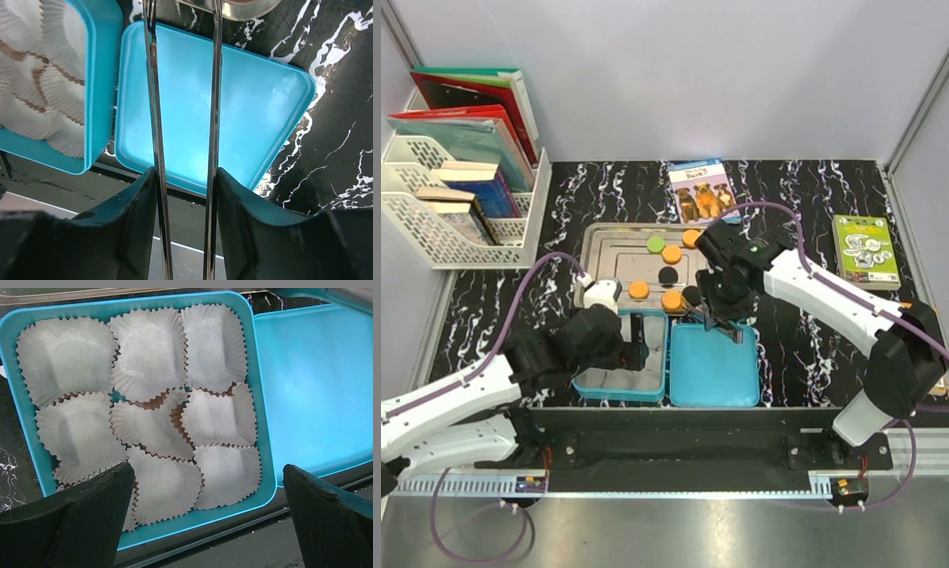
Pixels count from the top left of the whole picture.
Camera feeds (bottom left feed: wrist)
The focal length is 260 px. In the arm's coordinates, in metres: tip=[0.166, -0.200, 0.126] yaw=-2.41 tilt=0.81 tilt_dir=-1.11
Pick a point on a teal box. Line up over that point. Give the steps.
Teal box: pixel (260, 409)
Going straight down, the gripper lands at: (183, 449)
Offset right in the image ≈ 0.066 m
Offset up in the image ≈ 0.038 m
Image right, in the arm's axes = (cos(yaw), sin(yaw)) = (cos(-2.41), sin(-2.41)) = (-0.744, -0.668)
Image up, in the arm's axes = (-sin(yaw), cos(yaw)) = (0.668, -0.744)
Move = offset right × image right + offset up × image up = 0.066 × (-0.744, -0.668) + 0.038 × (0.668, -0.744) = (-0.024, -0.072) m
Goal = tip + move = (0.166, -0.200) + (-0.024, -0.072) = (0.142, -0.272) m
Distance to move = √((-0.024)² + (-0.072)²) = 0.076 m
Lined up before the move (within 0.02 m)? 0.076 ≥ 0.02, so no
